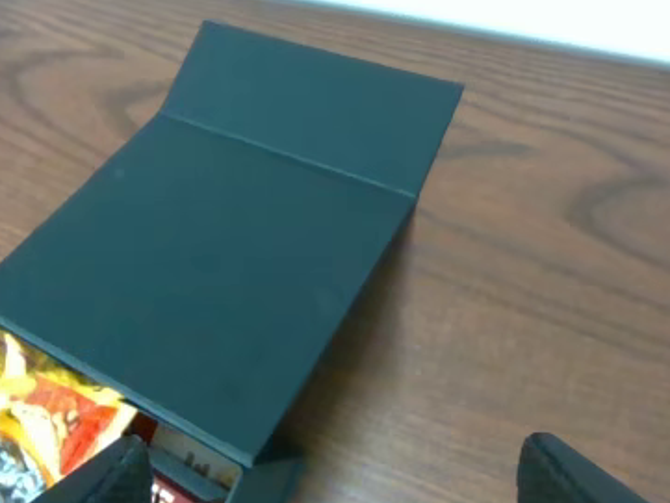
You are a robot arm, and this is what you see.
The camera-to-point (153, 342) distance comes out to 0.312 metres.
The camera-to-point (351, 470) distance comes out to 0.338 metres.
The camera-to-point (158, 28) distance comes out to 0.456 metres.
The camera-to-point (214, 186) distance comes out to 0.382 metres.
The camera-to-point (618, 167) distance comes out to 0.340 metres.
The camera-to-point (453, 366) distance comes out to 0.337 metres.
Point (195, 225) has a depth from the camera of 0.362 metres.
